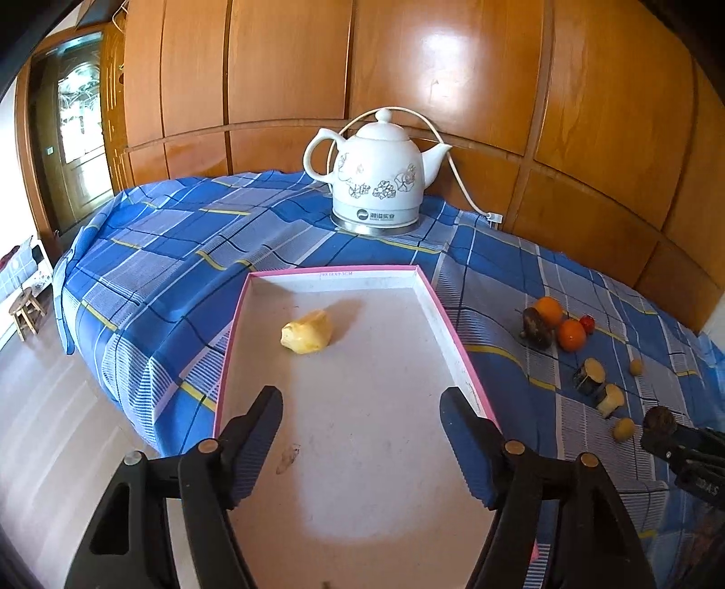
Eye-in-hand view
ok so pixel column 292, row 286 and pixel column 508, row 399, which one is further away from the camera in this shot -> Pixel column 292, row 286
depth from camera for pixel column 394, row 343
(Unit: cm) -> 25.5 cm
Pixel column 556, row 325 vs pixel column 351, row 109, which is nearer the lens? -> Pixel column 556, row 325
